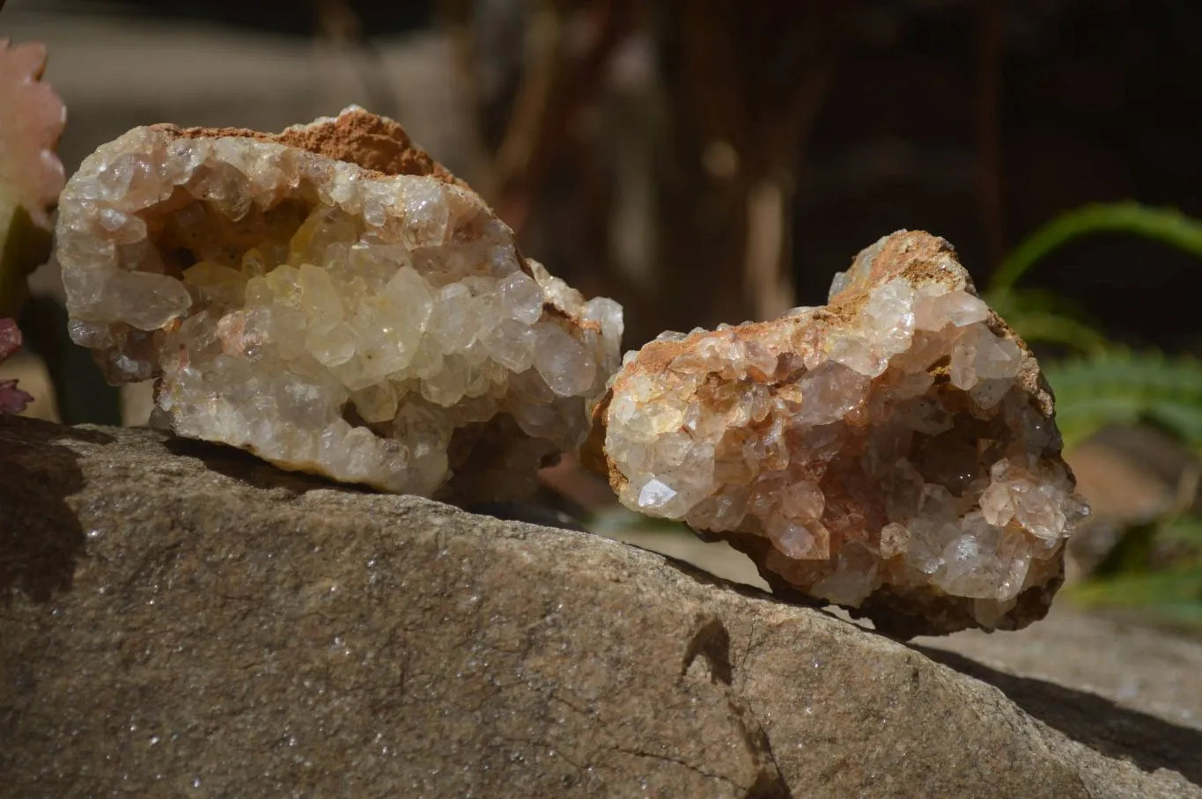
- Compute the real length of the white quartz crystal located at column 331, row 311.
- 8.0 centimeters.
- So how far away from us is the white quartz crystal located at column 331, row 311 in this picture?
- 25.4 centimeters.
